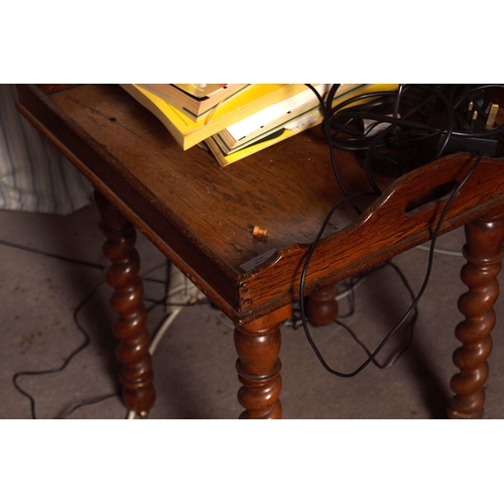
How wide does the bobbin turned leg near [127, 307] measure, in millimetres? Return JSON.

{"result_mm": 53}

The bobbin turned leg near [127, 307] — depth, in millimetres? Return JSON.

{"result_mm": 2089}

